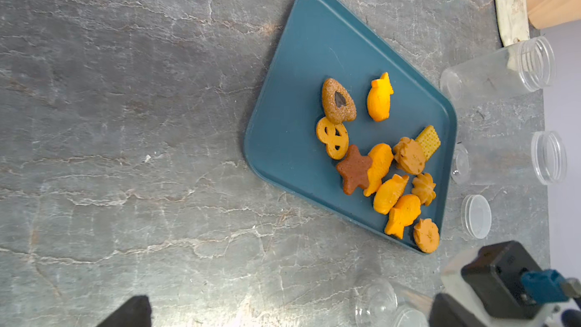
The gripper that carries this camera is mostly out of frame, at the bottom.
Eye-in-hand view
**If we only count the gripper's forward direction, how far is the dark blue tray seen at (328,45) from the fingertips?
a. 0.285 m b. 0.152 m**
a

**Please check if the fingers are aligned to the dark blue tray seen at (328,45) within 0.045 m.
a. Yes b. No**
b

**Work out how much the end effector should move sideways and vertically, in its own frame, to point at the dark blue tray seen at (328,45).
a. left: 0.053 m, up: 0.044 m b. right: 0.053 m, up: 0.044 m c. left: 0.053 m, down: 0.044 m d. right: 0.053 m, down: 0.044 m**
b

